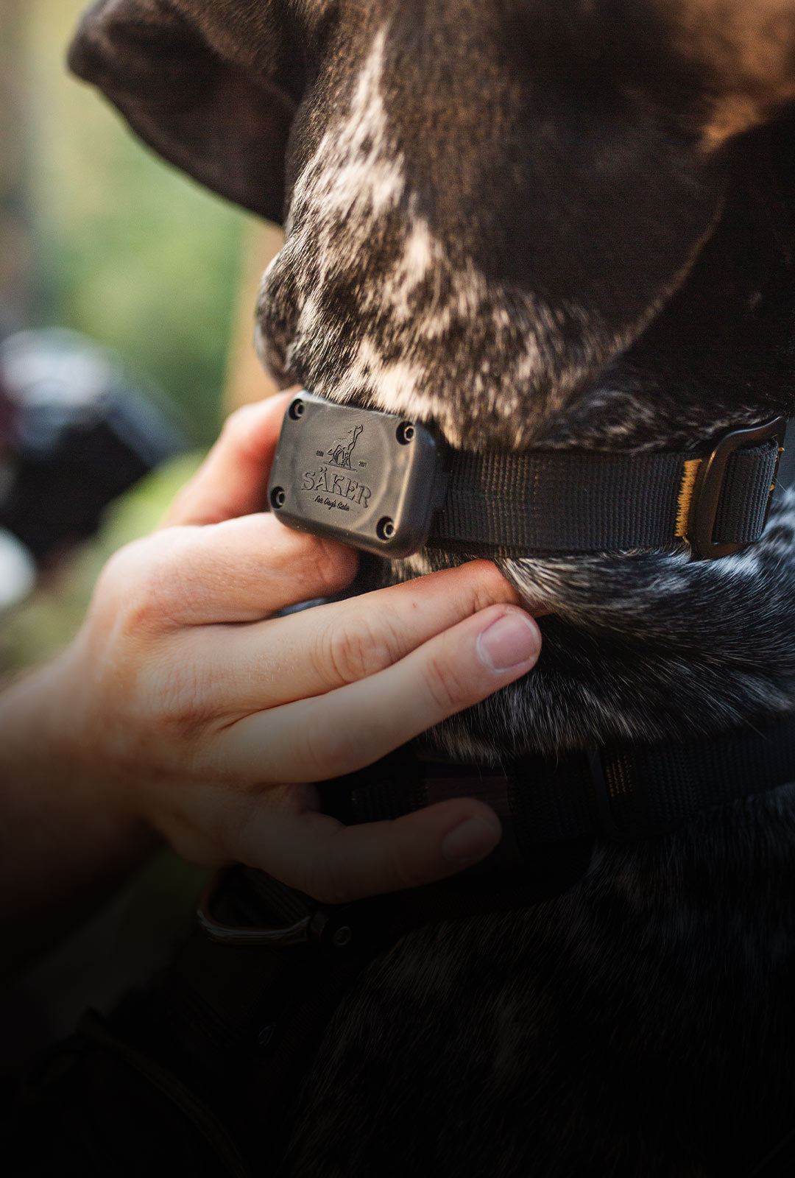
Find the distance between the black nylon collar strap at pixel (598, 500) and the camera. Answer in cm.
Close to 25.0 centimetres.
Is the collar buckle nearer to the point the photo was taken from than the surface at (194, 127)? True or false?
True
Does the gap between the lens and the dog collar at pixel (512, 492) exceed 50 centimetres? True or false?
False
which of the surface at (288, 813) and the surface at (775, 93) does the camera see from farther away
The surface at (288, 813) is the more distant one.
